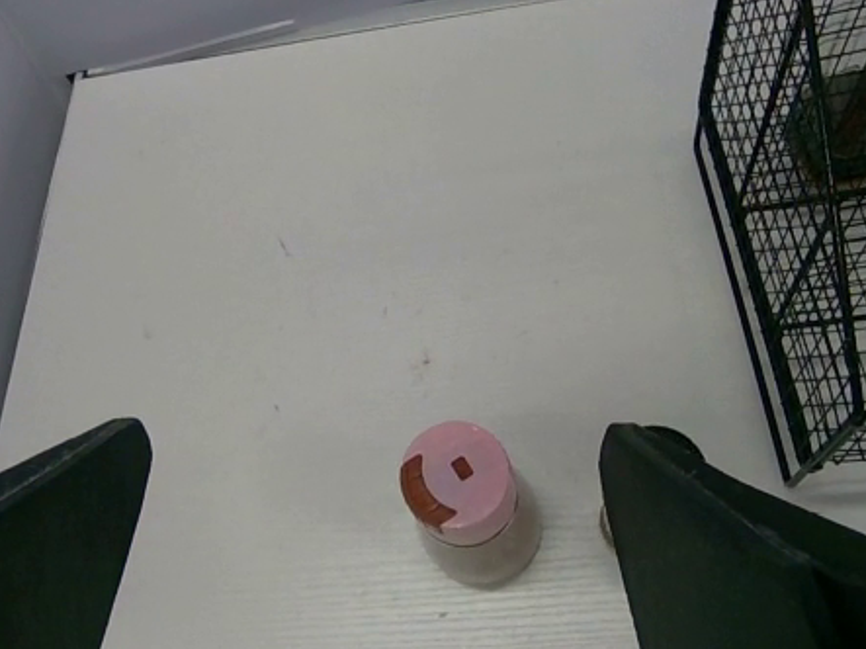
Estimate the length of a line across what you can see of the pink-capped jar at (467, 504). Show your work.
True size ≈ 4.6 cm
Endpoints: (420, 531), (515, 478)
Size in pixels = sqrt((515 - 420)^2 + (531 - 478)^2) = 109 px
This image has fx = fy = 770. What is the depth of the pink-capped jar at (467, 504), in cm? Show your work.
Distance = focal length * true size / size in pixels = 770 * 4.6 / 109 = 32.5 cm
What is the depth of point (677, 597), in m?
0.109
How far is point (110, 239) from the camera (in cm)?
54.9
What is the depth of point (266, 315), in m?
0.495
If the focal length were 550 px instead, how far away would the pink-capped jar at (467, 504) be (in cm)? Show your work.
Distance = focal length * true size / size in pixels = 550 * 4.6 / 109 = 23.2 cm
